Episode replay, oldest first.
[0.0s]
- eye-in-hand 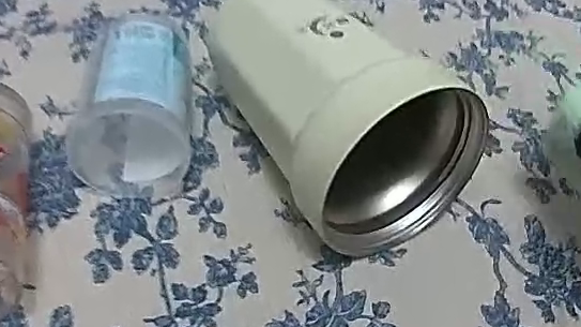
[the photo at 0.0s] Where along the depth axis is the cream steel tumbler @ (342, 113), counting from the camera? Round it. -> 25 cm.
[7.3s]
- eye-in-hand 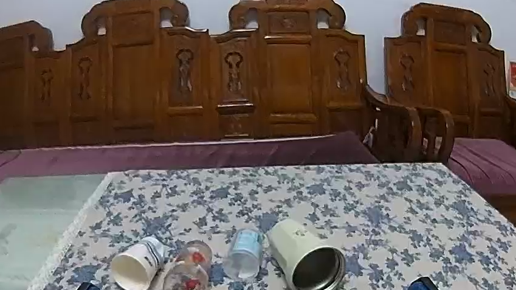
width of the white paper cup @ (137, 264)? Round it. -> 6 cm.
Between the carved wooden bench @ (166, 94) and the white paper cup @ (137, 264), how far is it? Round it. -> 122 cm.
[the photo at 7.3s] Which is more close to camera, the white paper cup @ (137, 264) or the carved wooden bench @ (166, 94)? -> The white paper cup.
